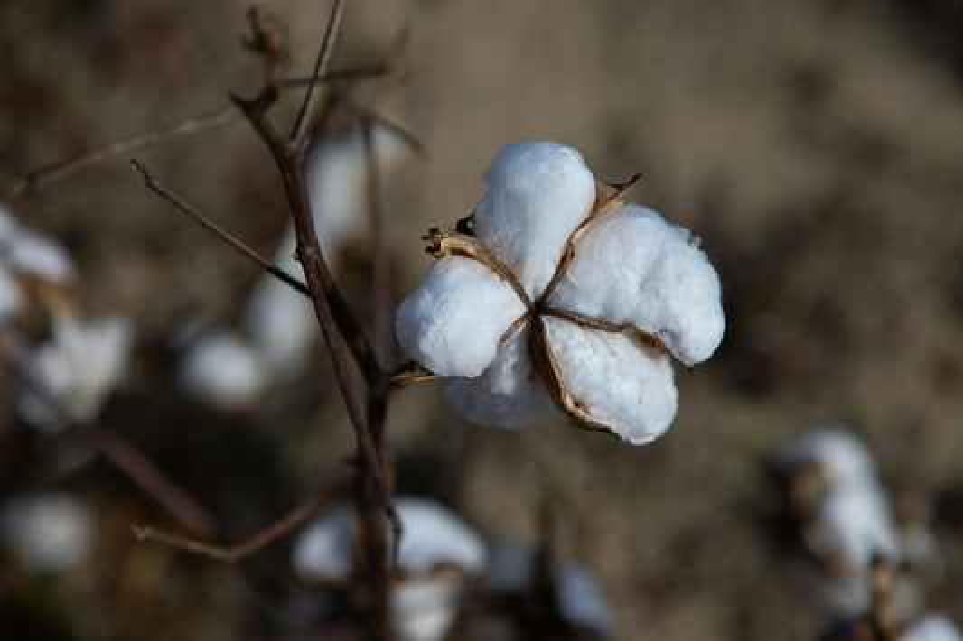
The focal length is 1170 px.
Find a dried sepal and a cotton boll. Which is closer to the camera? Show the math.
Dried sepal: at (557, 381), depth ~ 25.2 cm
Cotton boll: at (414, 548), depth ~ 40.0 cm
Comparison: 25.2 < 40.0
Closer: dried sepal
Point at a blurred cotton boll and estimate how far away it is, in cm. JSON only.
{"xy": [74, 371], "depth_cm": 44.8}
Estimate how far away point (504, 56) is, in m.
0.608
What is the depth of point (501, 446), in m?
0.555
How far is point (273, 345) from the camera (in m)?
0.573
